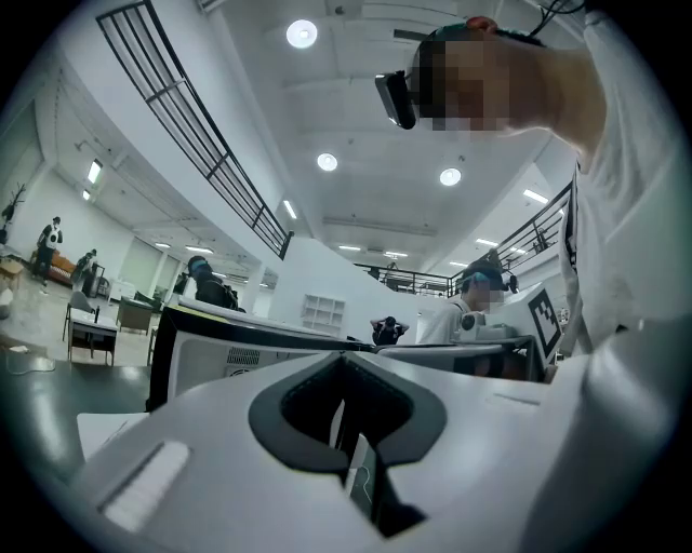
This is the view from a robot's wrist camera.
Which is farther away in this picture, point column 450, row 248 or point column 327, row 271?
Point column 450, row 248
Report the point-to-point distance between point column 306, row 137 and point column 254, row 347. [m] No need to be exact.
5.5 metres
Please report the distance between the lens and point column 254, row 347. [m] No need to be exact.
0.2 metres
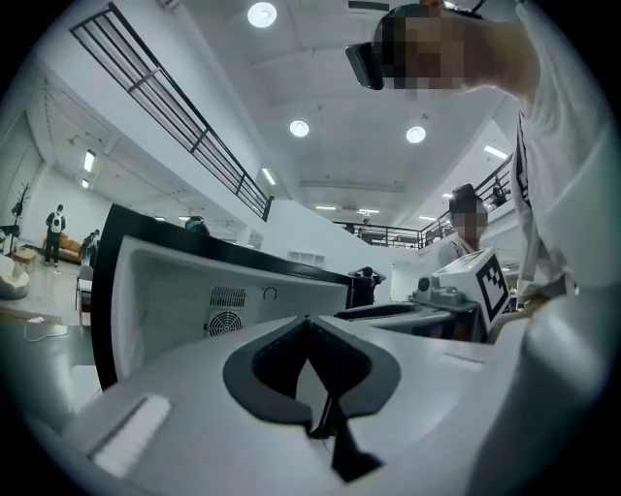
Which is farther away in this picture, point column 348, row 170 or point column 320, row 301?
Point column 348, row 170
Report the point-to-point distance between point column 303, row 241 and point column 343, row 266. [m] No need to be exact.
1.4 metres
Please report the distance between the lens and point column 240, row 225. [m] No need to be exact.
4.0 metres
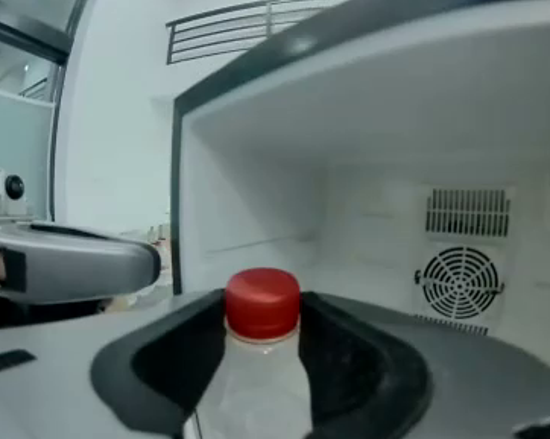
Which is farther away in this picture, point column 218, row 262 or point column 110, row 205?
Point column 110, row 205
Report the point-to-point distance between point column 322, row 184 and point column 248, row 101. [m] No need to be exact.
0.2 metres
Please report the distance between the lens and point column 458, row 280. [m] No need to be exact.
0.2 metres
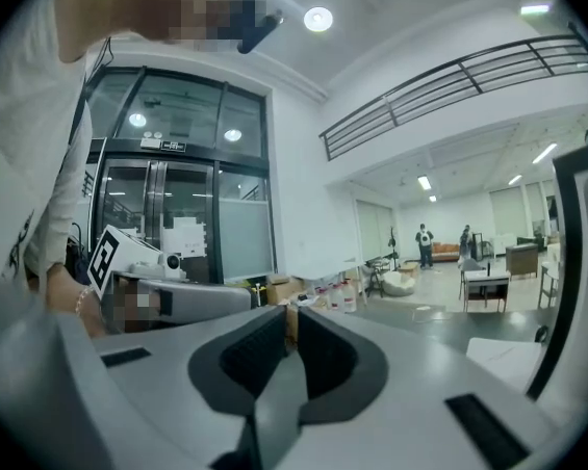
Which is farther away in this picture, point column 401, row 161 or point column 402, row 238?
Point column 402, row 238
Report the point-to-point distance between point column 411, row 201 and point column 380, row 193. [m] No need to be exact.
2.3 metres
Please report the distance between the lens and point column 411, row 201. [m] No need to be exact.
5.9 metres
